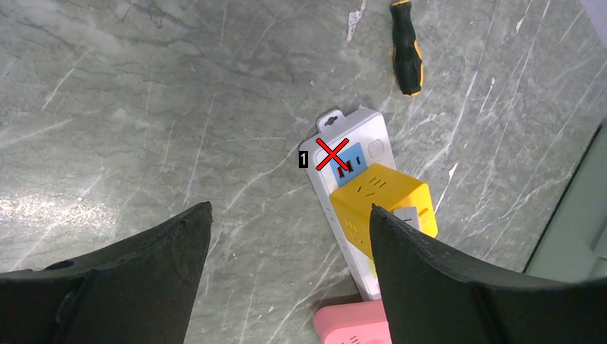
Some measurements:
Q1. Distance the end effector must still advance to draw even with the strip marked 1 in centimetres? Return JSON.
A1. {"answer_cm": 9.7}

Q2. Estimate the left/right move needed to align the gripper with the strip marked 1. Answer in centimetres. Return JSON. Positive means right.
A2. {"right_cm": 3.0}

